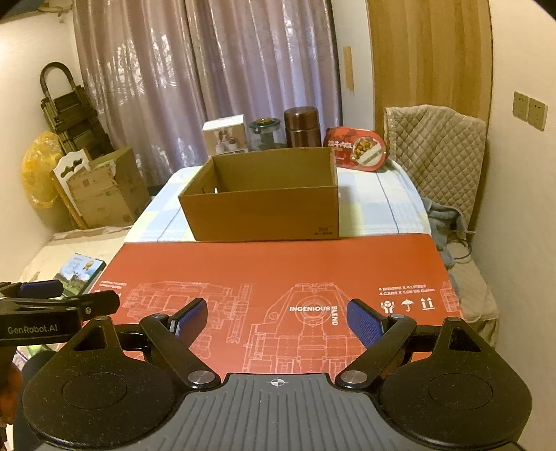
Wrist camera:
* **point (298, 132) depth (from camera) (inches):** 29
* **point (161, 40) depth (from camera) (inches):** 47
* **point (445, 376) depth (from camera) (inches):** 2
* **point (184, 126) depth (from camera) (inches):** 64
* **point (350, 214) depth (from camera) (inches):** 24
